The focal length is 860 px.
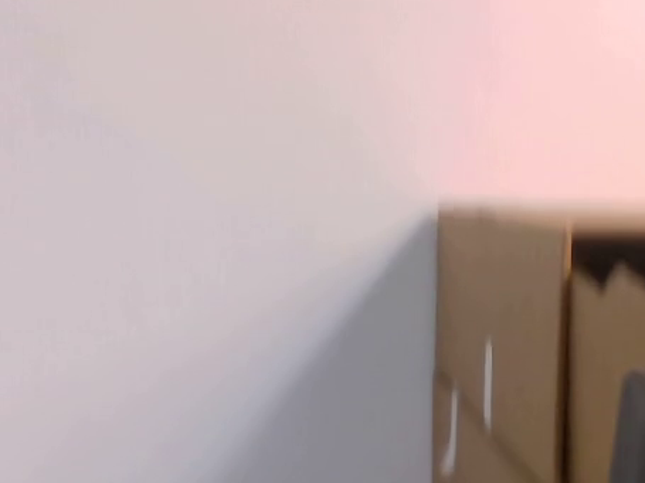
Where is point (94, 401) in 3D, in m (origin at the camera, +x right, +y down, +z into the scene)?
(-0.169, 0.119, 0.652)

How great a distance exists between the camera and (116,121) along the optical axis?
0.627 meters

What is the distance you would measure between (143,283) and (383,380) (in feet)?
0.627

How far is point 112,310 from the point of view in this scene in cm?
64.3

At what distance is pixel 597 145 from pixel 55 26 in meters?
0.394

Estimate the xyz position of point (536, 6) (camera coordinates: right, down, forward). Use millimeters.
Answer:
(152, -167, 610)

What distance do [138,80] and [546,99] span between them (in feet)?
0.959

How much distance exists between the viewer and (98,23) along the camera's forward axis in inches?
24.35

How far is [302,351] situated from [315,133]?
0.162 metres

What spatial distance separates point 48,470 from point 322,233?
10.69 inches

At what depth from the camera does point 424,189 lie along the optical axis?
627mm

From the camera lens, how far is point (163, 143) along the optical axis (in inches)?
24.72

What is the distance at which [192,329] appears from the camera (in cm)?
64.4

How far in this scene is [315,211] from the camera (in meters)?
0.631

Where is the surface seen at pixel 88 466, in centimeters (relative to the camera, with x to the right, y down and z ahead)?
(-17.4, 16.9, 65.8)

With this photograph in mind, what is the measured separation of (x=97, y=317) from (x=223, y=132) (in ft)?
0.543

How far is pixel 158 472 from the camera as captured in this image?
25.88 inches

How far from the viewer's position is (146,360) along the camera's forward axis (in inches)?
25.49
